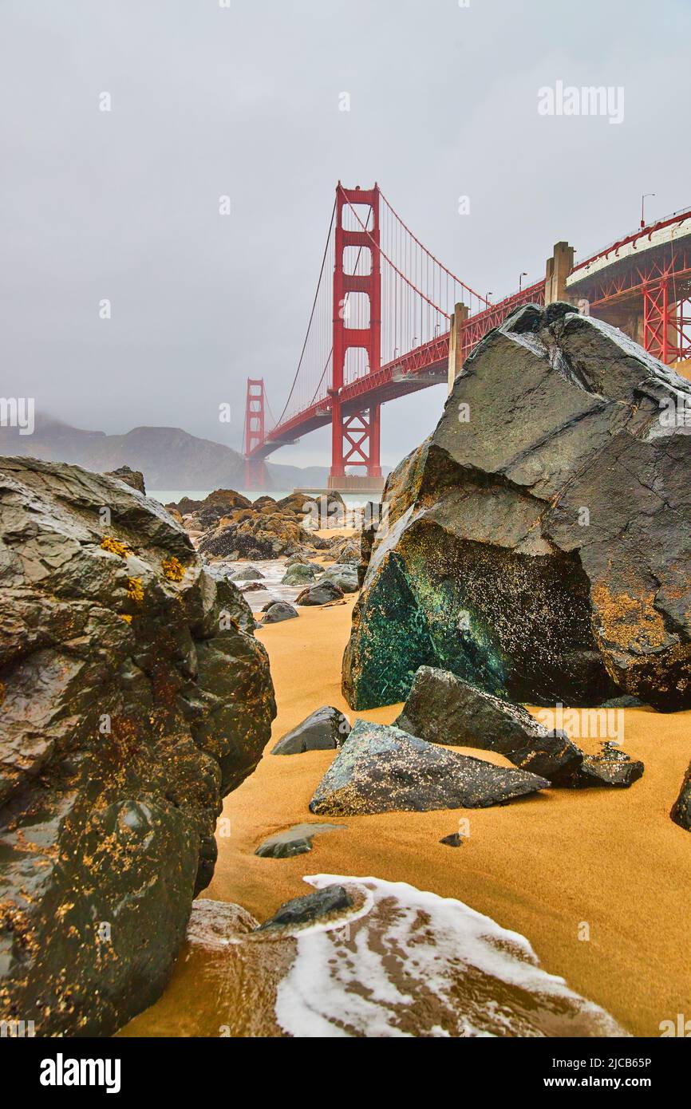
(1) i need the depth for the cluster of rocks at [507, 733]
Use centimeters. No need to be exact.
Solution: The depth is 294 centimeters.
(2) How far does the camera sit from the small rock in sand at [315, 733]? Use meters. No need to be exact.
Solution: Close to 3.41 meters.
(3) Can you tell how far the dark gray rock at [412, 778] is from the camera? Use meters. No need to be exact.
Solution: The camera is 2.66 meters from the dark gray rock at [412, 778].
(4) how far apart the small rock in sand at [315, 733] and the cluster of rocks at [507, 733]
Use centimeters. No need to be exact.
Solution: Looks like 88 centimeters.
